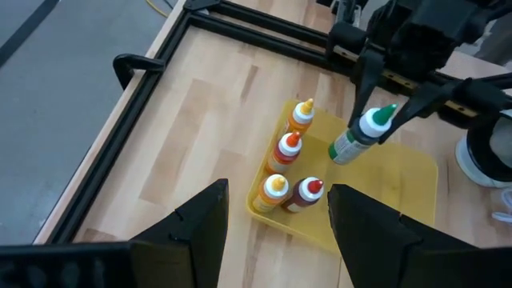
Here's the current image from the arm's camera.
Prompt: fingers to the orange bottle @ <299, 120> how far
Give it in millimeters. Return JSON.
Response: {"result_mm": 255}

